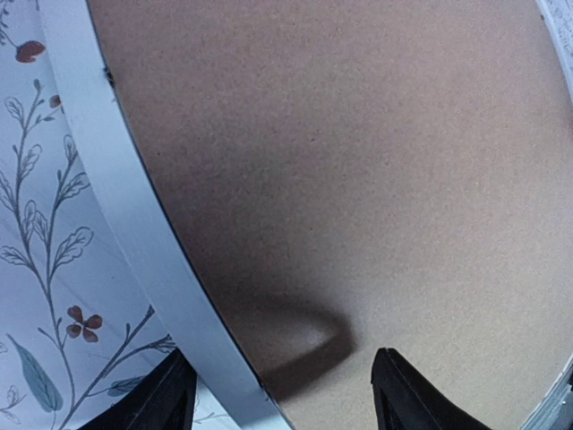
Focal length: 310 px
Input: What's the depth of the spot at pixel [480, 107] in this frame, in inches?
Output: About 4.5 in.
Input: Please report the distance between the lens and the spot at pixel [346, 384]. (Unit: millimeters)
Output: About 105 mm.
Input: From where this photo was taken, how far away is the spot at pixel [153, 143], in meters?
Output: About 0.082 m.
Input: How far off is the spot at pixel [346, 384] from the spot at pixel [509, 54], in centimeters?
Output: About 19.0 cm.
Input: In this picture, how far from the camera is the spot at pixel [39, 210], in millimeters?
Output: About 77 mm.
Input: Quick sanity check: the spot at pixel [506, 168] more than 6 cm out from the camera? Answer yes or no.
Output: Yes.
